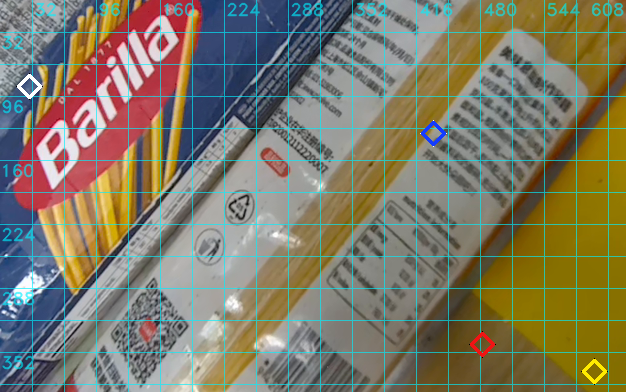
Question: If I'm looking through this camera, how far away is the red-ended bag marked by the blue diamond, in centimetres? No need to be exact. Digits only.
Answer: 16

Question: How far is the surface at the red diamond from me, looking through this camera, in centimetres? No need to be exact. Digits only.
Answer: 17

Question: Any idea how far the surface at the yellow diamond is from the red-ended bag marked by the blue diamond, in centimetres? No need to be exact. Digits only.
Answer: 7

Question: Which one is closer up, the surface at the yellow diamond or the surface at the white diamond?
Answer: surface at the yellow diamond

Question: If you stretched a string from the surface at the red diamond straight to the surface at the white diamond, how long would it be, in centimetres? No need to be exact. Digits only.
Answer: 17

